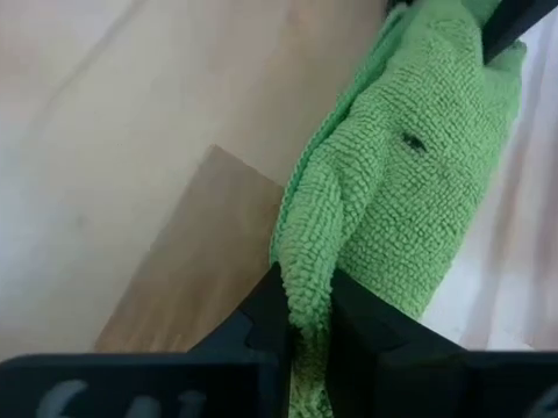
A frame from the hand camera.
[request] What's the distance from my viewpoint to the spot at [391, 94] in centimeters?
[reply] roughly 13.1 cm
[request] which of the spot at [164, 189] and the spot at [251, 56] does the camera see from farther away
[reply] the spot at [251, 56]
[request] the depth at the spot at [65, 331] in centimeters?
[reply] roughly 9.5 cm
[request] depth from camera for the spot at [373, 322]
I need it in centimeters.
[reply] roughly 6.8 cm
